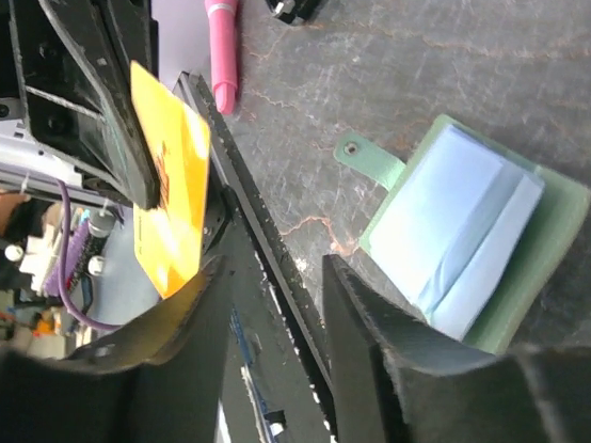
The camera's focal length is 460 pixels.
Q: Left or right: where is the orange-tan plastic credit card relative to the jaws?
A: left
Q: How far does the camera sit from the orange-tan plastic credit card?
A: about 138 mm
